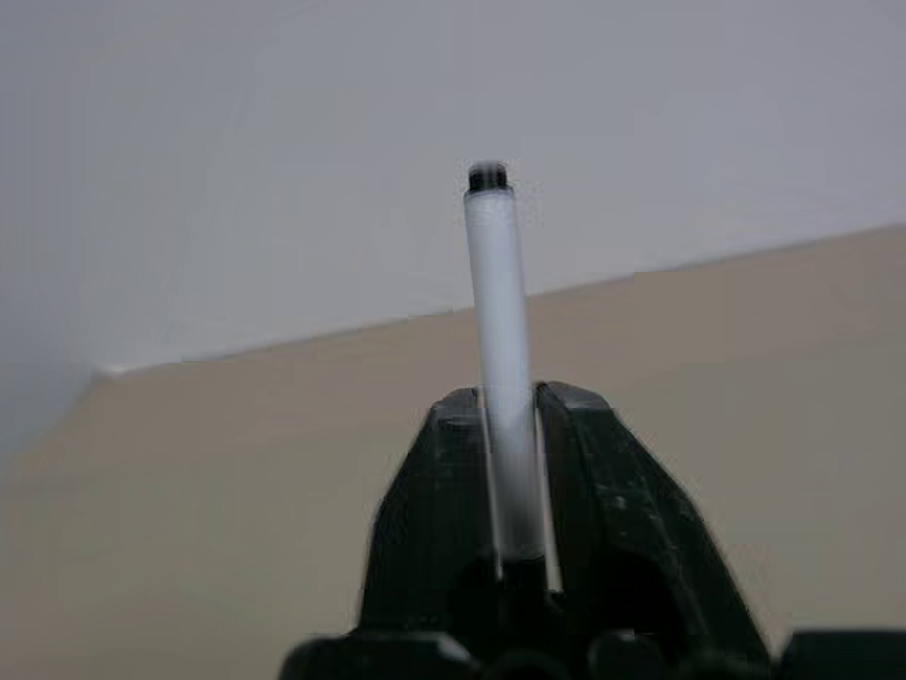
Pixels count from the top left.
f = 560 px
| est. length of the white marker at pixel column 499, row 289 | 6.6 cm |
